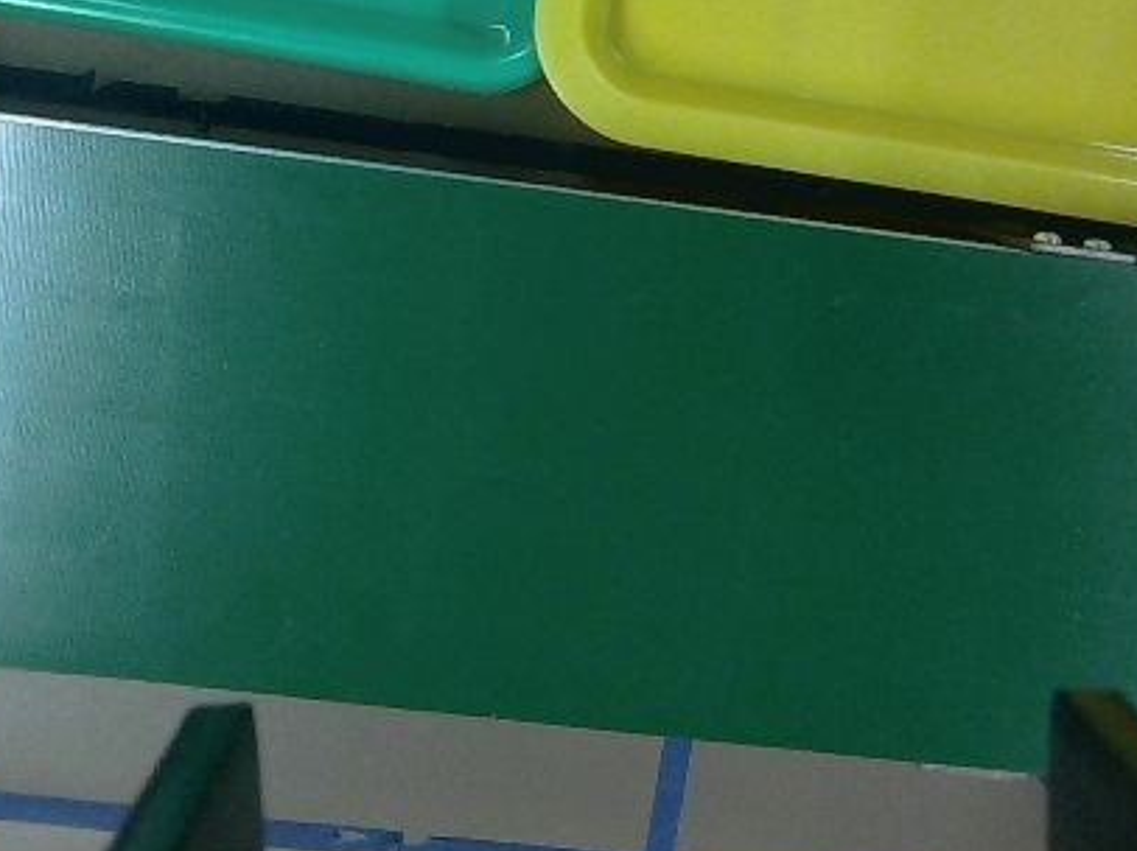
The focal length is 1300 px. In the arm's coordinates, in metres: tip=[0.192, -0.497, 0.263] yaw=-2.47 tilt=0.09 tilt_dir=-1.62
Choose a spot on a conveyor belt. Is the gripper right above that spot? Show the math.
Conveyor belt: at (491, 426)
Where the gripper would land: (554, 435)
Offset right in the picture ≈ -0.018 m
Offset up in the picture ≈ 0.004 m
Picture right, in the arm's axes = (cos(yaw), sin(yaw)) = (cos(-2.47), sin(-2.47)) = (-0.783, -0.622)
Picture up, in the arm's axes = (-sin(yaw), cos(yaw)) = (0.622, -0.783)
Move = offset right * picture right + offset up * picture up = -0.018 * (-0.783, -0.622) + 0.004 * (0.622, -0.783) = (0.017, 0.008) m
Target = tip + move = (0.192, -0.497) + (0.017, 0.008) = (0.209, -0.489) m
Distance to move = sqrt(0.017^2 + 0.008^2) = 0.019 m
Lined up (within 0.02 m)? 0.019 < 0.02, so yes
